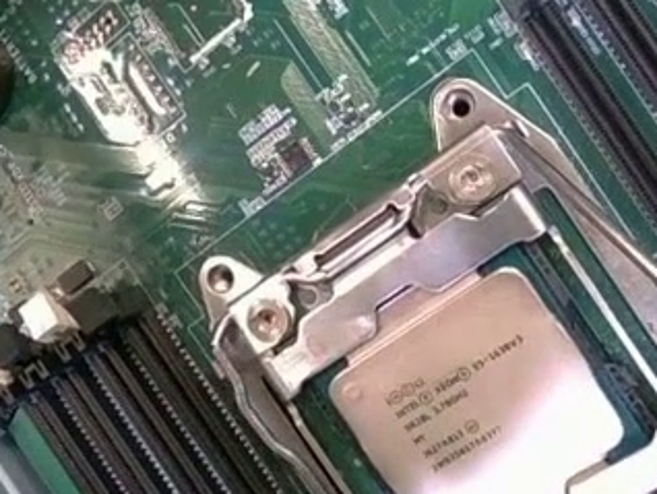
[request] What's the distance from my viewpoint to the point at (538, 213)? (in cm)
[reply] 14.6 cm
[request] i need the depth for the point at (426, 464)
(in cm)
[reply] 15.1 cm
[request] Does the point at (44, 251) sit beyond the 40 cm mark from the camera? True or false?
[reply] false
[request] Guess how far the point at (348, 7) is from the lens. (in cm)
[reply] 15.9 cm
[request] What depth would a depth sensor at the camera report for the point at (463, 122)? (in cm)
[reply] 15.4 cm
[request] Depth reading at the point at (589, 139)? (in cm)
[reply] 15.0 cm
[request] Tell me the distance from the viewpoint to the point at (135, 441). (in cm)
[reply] 16.9 cm
